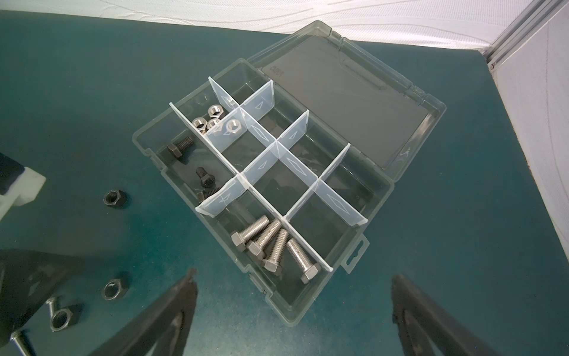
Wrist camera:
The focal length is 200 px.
To reach the grey nut at column 113, row 291, which vertical direction in the picture must the black nut at column 115, row 198 travel?
=> Down
On which side of the black nut at column 115, row 198 does the gripper appear in the picture, right or left?
=> Right
vertically in the picture, does the thin screw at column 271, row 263 go down or up to reach the black nut at column 115, row 198?
=> Up
With the black nut at column 115, row 198 as the goal, is the required motion of the thin screw to the left or to the right in the image?
=> Left
In the camera image, which side of the grey nut at column 113, row 291 is the hand on: right or left?
=> Right
